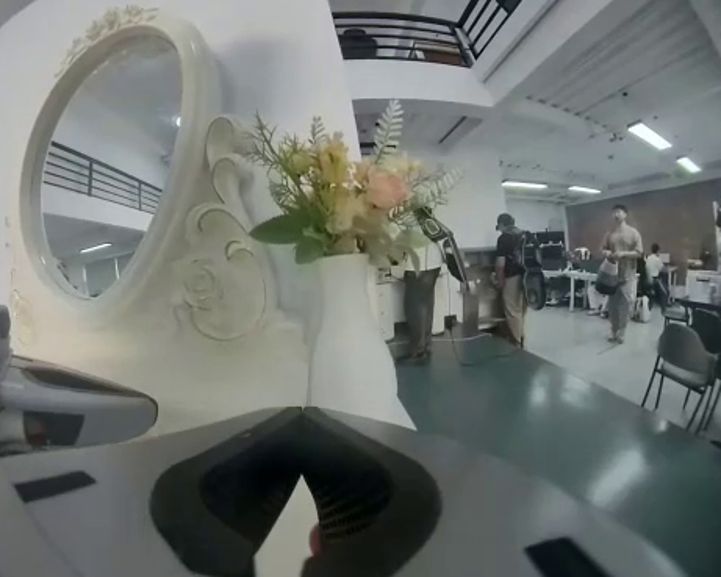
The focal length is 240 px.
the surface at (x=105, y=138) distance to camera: 1.76 meters.
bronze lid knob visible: No.
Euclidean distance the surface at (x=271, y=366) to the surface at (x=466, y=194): 3.72 meters.
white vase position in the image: (x=349, y=324)
